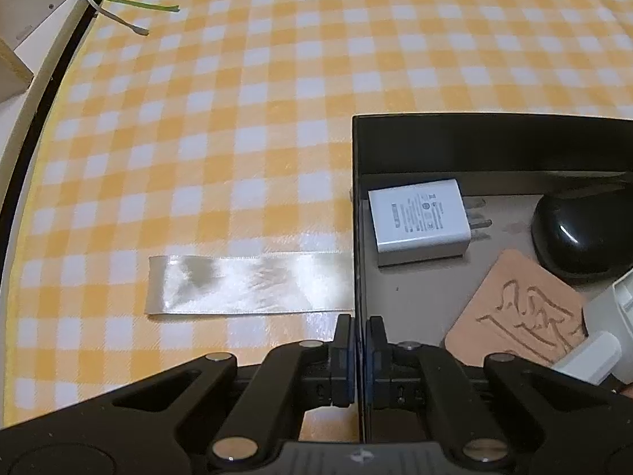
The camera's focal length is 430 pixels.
Does the white charger measure wider than 2.3 cm across? Return a boolean.
true
How far does the camera sit from the wooden block at (524, 312), in centimetres? Round it.
19
Please estimate how far the black box at (496, 153) lies from the yellow checked cloth at (201, 135). (Unit: centimetres) Round it.
19
Is the yellow checked cloth nearer to the camera than the white charger, or the other way round?
white charger
